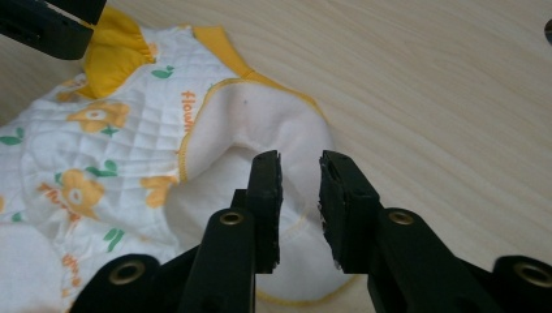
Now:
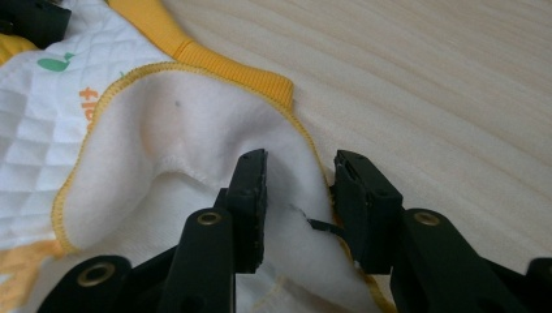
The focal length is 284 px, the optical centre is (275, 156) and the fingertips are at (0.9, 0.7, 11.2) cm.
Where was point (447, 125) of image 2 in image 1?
[407, 136]
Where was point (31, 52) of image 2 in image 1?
[146, 65]
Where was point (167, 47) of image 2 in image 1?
[237, 72]
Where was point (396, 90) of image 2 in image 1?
[376, 113]
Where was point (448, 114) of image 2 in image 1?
[408, 129]
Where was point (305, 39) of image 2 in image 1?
[318, 76]
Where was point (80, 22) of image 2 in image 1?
[176, 49]
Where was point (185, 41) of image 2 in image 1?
[249, 70]
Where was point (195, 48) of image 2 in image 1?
[256, 74]
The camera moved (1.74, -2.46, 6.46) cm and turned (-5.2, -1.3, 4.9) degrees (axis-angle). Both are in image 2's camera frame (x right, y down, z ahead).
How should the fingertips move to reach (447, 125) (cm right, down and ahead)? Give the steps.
Same point in image 1: (407, 136)
Lens distortion: small
Corrected for the turn = (407, 136) rotated by (5.2, 1.3, -4.9) degrees = (413, 98)
Shift in x = 413 − 447 = -34 px
Pixels from centre = 413 − 275 = 138 px
Depth = (focal length × move right − pixels from centre × move ahead) / shift = (284 × 1.74 − 138 × 6.46) / (-34) = (494.16 − 891.48) / (-34) = -397.32 / (-34) = 11.7 cm
Right of the camera = (x − centre x) × depth / focal length = (447 − 275) × 11.7 / 284 = 7.1 cm
Down from the camera = (y − centre y) × depth / focal length = (125 − 156) × 11.7 / 284 = -1.3 cm
Offset = (right, down, depth) − fingertips = (7.1, -1.3, 11.7) − (0.9, 0.7, 11.2) = (6.2, -2.0, 0.5) cm
Is that point where the fingertips would close? no
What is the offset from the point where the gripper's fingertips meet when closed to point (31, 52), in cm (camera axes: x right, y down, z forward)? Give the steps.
Same point in image 1: (146, 65)
Lens distortion: small
Corrected for the turn = (146, 65) rotated by (5.2, 1.3, -4.9) degrees = (141, 48)
Shift in x = 141 − 31 = 110 px
Pixels from centre = 141 − 275 = -134 px
Depth = (focal length × move right − pixels from centre × move ahead) / shift = (284 × 1.74 − (-134) × 6.46) / 110 = (494.16 − (-865.64)) / 110 = 1359.8 / 110 = 12.4 cm
Right of the camera = (x − centre x) × depth / focal length = (31 − 275) × 12.4 / 284 = -10.7 cm
Down from the camera = (y − centre y) × depth / focal length = (52 − 156) × 12.4 / 284 = -4.5 cm
Offset = (right, down, depth) − fingertips = (-10.7, -4.5, 12.4) − (0.9, 0.7, 11.2) = (-11.6, -5.2, 1.2) cm
Is that point where the fingertips would close? no
